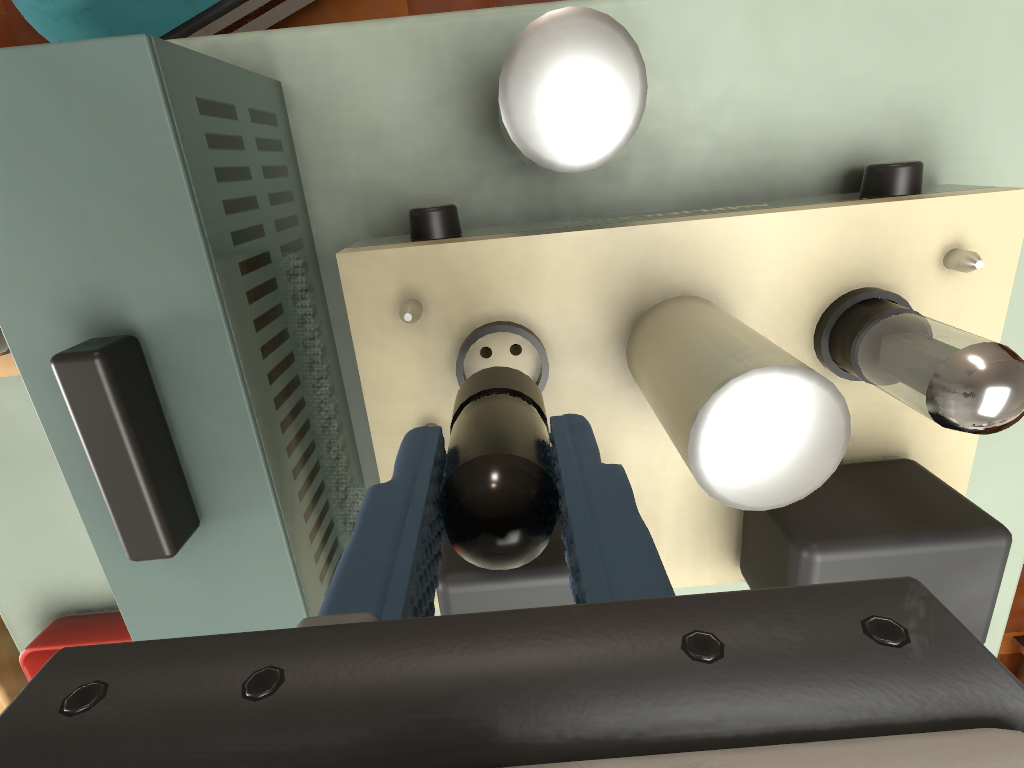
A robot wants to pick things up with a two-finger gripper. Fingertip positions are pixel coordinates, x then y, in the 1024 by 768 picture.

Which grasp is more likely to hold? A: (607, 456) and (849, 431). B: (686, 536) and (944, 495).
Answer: A

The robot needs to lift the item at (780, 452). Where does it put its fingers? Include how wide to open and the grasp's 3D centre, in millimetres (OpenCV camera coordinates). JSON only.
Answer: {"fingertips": [[649, 466], [815, 326]], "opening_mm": 66, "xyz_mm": [68, 5, 183]}

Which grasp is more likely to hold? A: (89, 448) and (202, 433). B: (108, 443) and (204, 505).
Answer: A

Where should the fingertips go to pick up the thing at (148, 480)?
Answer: [[54, 419], [222, 419]]

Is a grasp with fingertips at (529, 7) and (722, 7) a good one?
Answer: No

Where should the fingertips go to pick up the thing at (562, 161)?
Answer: [[501, 12], [619, 182]]

